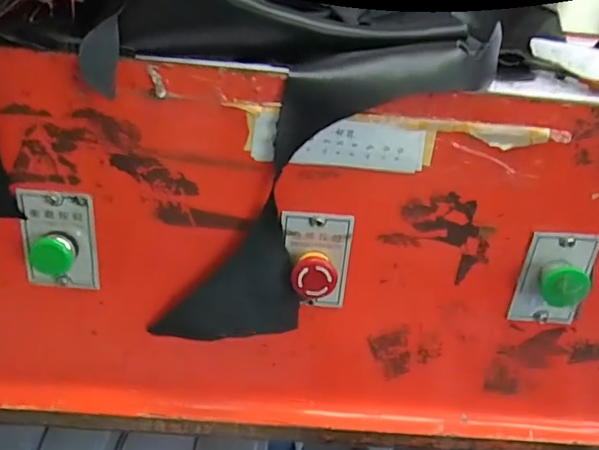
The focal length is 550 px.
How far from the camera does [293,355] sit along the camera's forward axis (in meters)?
0.518

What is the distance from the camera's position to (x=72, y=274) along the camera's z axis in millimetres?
478

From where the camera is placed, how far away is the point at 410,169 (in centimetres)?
43.4

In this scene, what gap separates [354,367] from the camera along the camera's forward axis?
52.3cm

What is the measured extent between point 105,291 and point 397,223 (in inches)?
10.33

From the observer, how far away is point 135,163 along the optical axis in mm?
434

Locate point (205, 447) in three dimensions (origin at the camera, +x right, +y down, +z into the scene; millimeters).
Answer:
(-98, 231, 574)

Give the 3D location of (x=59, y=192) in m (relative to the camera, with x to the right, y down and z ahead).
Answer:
(-0.193, -0.026, 0.444)

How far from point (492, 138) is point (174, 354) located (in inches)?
13.28

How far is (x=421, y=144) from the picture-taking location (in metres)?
0.424

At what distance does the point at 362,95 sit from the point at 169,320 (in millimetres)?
258

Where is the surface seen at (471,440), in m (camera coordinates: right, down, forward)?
(0.170, 0.212, 0.546)

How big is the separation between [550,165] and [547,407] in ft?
0.828

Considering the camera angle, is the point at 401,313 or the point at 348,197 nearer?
the point at 348,197

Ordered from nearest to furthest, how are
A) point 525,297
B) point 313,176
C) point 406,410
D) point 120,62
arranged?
1. point 120,62
2. point 313,176
3. point 525,297
4. point 406,410

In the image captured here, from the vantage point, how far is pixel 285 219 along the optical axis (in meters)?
0.450

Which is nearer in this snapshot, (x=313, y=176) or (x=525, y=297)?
(x=313, y=176)

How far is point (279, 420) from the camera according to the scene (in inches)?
20.83

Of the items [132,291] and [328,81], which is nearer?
[328,81]

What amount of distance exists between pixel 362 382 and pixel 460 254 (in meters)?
0.158

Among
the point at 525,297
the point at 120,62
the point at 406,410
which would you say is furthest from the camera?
the point at 406,410

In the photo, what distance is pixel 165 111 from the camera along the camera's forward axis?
1.353 feet

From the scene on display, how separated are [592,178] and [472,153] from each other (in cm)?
10.0
